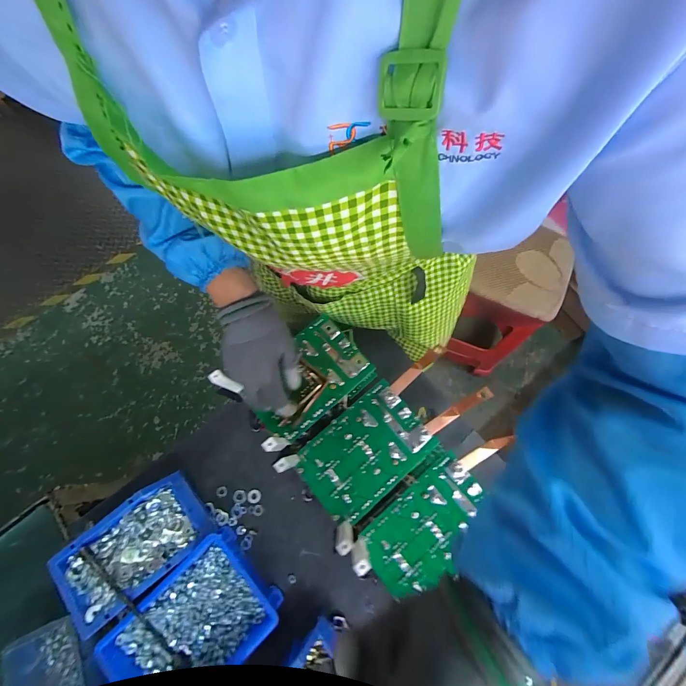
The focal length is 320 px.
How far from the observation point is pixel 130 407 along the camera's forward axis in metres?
1.242

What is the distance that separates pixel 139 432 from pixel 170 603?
3.021 feet

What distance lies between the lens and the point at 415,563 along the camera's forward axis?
1.259ft

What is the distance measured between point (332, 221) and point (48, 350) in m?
1.619

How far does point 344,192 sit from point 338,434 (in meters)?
0.326

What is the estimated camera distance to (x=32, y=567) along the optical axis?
501mm

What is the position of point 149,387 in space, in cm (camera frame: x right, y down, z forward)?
(-76.7, 17.7, 127.6)

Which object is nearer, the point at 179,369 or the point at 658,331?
the point at 658,331

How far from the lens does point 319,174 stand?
0.162 metres

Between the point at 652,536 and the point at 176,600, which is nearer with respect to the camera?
the point at 652,536

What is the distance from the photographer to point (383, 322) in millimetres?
517

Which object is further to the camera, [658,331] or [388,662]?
[388,662]

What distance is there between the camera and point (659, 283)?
0.489 feet

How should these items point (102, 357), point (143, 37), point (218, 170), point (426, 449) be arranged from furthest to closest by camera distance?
point (102, 357)
point (426, 449)
point (218, 170)
point (143, 37)

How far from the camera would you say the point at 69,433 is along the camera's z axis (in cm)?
121.0

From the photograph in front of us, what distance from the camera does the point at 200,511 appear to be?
493 mm

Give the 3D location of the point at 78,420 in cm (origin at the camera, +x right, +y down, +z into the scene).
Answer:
(-100.4, 29.2, 122.1)

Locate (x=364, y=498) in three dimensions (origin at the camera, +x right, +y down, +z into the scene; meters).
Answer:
(0.027, 0.196, 0.406)

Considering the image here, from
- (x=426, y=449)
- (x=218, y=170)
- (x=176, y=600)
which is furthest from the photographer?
(x=176, y=600)

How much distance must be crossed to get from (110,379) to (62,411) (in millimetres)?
194

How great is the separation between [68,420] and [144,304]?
1.712ft

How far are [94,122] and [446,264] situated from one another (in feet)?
1.267

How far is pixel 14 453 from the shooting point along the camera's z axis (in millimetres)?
1174
